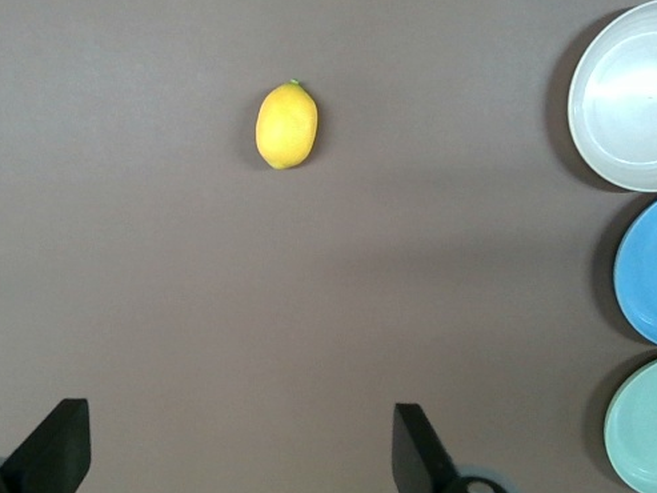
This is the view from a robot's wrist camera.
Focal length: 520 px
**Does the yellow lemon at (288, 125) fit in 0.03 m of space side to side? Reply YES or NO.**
NO

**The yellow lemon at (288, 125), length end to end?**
0.093 m

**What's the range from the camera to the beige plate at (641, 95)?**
0.549 m

